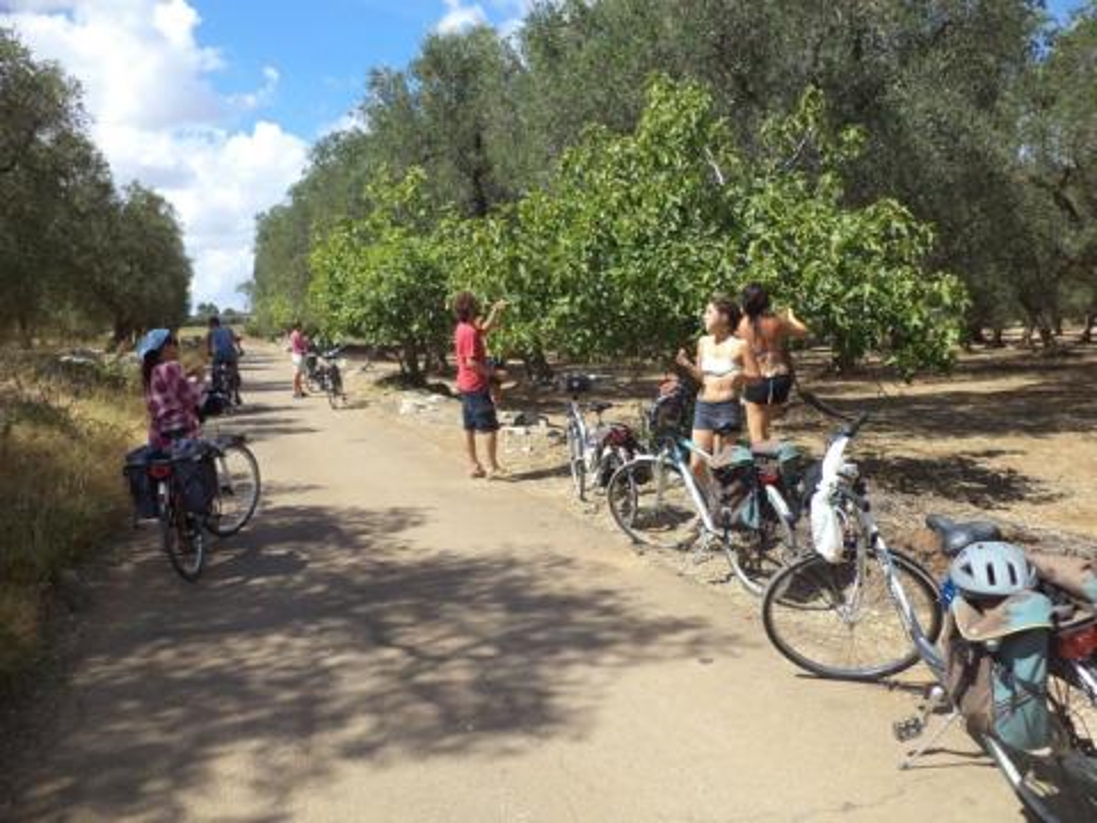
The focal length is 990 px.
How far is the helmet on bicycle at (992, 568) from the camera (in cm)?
346.7
